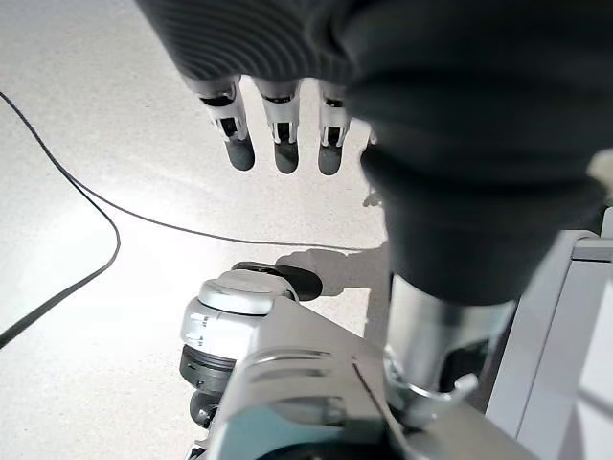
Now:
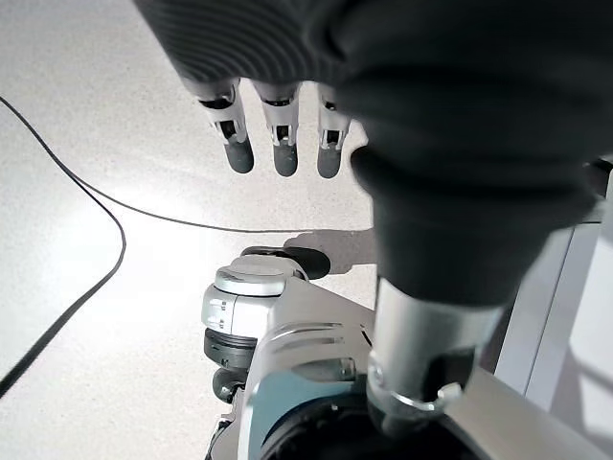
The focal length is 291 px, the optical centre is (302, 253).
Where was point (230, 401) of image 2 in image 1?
[207, 425]
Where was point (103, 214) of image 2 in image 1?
[93, 217]
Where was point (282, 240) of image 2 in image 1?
[274, 255]
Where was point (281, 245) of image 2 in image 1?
[273, 262]
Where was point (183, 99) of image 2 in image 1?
[187, 110]
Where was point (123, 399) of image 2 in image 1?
[92, 415]
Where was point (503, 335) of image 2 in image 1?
[496, 372]
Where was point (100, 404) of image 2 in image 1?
[67, 420]
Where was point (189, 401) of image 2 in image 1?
[163, 422]
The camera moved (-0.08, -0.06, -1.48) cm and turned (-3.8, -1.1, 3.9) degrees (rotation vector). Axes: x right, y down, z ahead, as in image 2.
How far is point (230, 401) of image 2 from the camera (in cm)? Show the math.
Same point in image 1: (207, 425)
Lens distortion: small
Without the rotation = (207, 425) rotated by (3.8, 1.1, -3.9) degrees = (227, 405)
Shift in y = 405 - 401 = 4 px, too small to triangulate
Depth ≈ 60.5 cm
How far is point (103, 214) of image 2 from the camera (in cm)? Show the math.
Same point in image 1: (93, 217)
Lens distortion: small
Without the rotation = (93, 217) rotated by (3.8, 1.1, -3.9) degrees = (97, 212)
Shift in x = 97 - 103 = -6 px, too small to triangulate
Depth ≈ 59.2 cm
